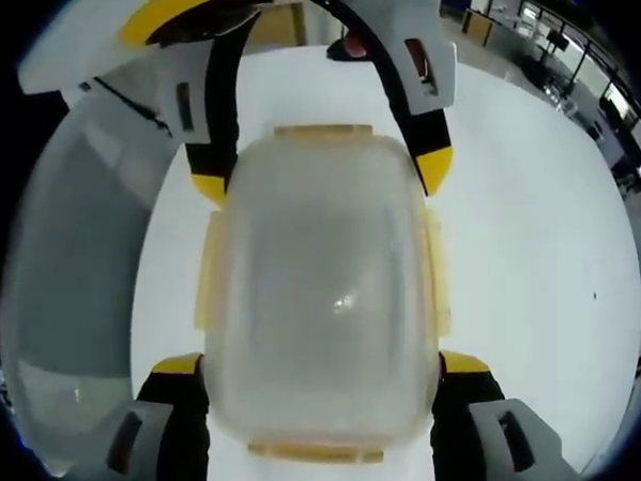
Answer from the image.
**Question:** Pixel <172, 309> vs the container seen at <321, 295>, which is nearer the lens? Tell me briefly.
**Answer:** It's the container seen at <321, 295>.

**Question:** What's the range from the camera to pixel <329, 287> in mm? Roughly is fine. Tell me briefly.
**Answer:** About 127 millimetres.

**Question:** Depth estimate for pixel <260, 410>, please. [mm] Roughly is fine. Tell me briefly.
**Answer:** Roughly 93 millimetres from the viewpoint.

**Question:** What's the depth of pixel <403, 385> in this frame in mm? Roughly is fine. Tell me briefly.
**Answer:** 95 millimetres.

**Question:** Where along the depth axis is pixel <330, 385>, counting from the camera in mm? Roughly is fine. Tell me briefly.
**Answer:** The depth is 103 millimetres.

